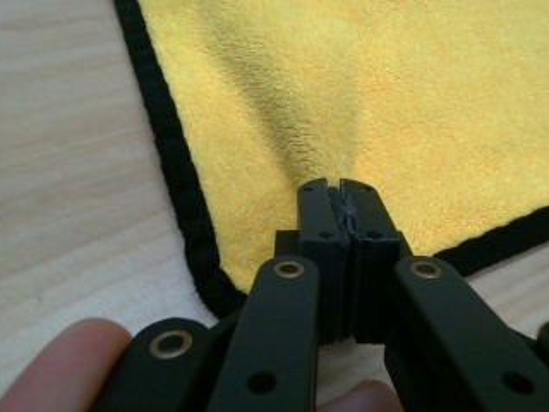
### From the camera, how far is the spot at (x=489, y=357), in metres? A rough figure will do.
The depth is 0.05 metres.

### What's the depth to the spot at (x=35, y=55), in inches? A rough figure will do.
It's roughly 6 inches from the lens.

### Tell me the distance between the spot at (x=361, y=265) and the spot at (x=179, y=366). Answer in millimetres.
They're about 40 millimetres apart.

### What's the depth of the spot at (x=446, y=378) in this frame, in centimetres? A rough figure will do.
Maybe 5 centimetres.

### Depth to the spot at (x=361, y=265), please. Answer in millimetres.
Its depth is about 77 millimetres.

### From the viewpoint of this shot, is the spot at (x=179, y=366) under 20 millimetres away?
No

